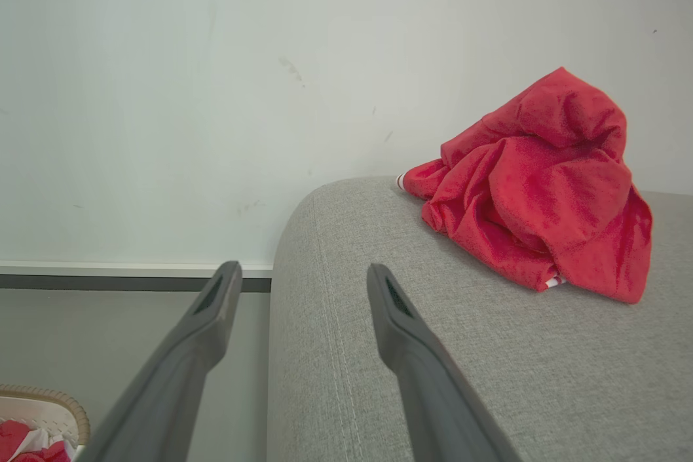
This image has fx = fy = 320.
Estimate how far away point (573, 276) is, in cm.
20.5
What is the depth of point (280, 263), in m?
0.362
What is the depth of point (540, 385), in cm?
16.6
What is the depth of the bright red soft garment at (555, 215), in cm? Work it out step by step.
Actual span ≈ 15.9 cm
Edges: (488, 114), (610, 297)
Span in pixels = √((610 − 488)² + (297 − 114)²) = 220 px
Depth = focal length × actual span ÷ span in pixels = 320 × 15.9 ÷ 220 = 23.1 cm
